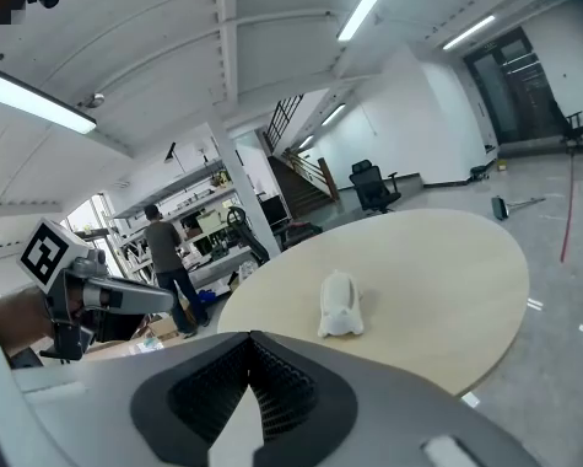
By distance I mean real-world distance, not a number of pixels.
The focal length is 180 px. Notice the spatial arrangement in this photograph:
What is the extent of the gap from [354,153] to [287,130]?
2.164 metres

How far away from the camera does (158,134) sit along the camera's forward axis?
233.4 cm

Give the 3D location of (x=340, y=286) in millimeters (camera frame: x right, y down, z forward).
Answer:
(113, 119, 414)

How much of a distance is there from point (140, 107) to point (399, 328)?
3.023 metres

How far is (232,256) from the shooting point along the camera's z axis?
2.343 metres

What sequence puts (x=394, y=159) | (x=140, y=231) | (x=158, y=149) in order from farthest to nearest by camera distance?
(x=394, y=159)
(x=158, y=149)
(x=140, y=231)

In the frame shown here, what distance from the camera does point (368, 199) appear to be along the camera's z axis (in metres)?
3.026

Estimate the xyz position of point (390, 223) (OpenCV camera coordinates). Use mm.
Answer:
(452, -50, 827)

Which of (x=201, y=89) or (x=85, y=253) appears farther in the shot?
(x=201, y=89)

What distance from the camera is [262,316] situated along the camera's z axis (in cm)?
51.3

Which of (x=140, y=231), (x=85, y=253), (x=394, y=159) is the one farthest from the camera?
(x=394, y=159)

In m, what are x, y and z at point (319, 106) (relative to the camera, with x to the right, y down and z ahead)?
(0.778, -3.053, 4.117)

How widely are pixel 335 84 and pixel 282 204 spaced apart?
2867mm

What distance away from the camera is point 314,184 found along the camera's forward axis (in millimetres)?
5535

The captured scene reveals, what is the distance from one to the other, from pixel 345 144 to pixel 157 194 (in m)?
5.549

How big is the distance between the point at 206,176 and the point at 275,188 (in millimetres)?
2304

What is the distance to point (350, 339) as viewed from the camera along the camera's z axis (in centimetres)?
33.2

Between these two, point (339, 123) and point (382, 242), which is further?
point (339, 123)

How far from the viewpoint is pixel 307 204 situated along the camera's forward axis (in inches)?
207.99

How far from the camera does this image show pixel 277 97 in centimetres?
282.6

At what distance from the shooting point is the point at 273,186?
4.767m

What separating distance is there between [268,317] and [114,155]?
3.483 m

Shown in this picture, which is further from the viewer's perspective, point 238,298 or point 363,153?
point 363,153
